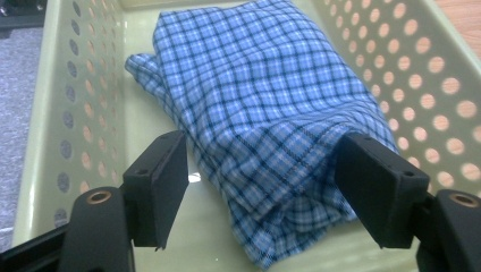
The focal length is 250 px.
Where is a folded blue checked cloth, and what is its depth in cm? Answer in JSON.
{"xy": [266, 102], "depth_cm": 15.2}
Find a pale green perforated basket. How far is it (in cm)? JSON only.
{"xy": [73, 113], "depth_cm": 12.3}
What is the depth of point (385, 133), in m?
0.152
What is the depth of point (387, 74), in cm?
17.6
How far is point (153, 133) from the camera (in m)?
0.194
